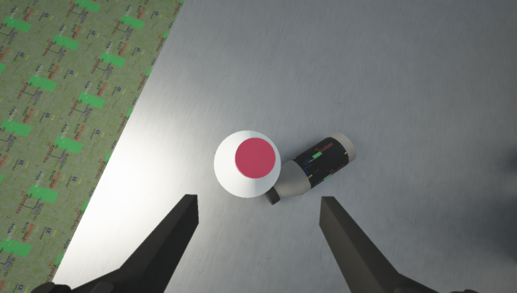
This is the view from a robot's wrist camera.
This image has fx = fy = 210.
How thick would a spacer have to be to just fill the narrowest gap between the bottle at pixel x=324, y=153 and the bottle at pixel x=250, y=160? Approximately 0.7 centimeters
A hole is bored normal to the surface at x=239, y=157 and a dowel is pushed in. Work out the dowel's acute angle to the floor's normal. Approximately 0°
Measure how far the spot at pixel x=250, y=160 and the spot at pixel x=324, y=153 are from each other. Approximately 17.9 centimeters
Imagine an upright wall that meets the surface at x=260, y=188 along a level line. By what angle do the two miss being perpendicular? Approximately 61°
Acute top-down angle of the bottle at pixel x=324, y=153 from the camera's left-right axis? Approximately 31°
